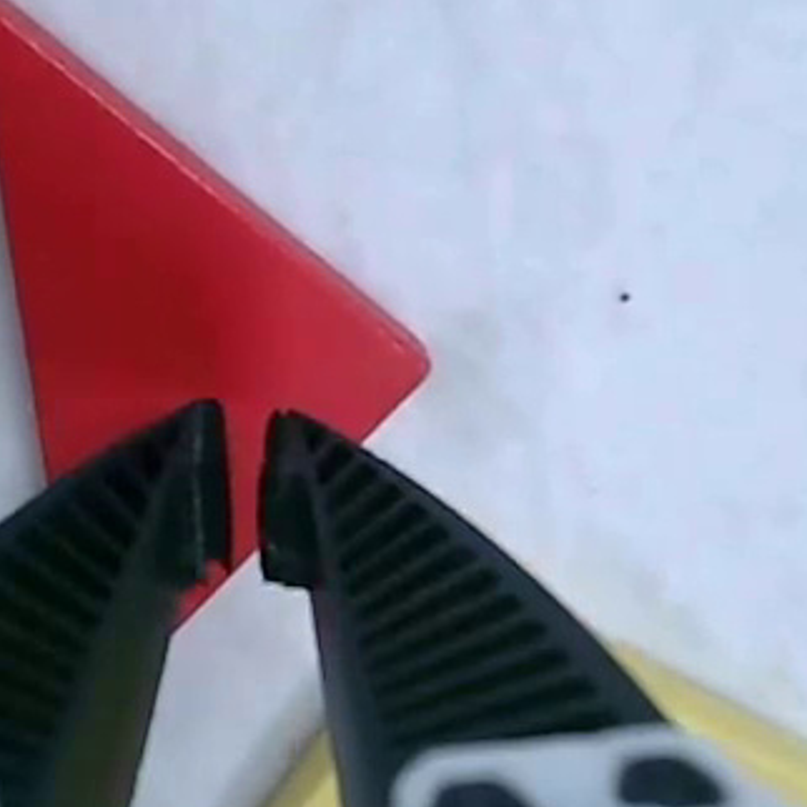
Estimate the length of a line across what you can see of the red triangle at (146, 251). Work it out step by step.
True size ≈ 3.5 cm
Edges: (33, 390), (212, 171)
Apparent size = sqrt((212 - 33)^2 + (390 - 171)^2) = 283 px
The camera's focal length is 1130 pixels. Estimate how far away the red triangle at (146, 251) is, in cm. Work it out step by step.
Distance from the camera = focal length * true size / apparent size = 1130 * 3.5 / 283 = 14.0 cm
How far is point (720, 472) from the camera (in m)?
0.150
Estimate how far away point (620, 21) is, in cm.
13.2
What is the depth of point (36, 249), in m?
0.133
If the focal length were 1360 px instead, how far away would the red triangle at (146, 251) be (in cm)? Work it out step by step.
Distance from the camera = focal length * true size / apparent size = 1360 * 3.5 / 283 = 16.8 cm
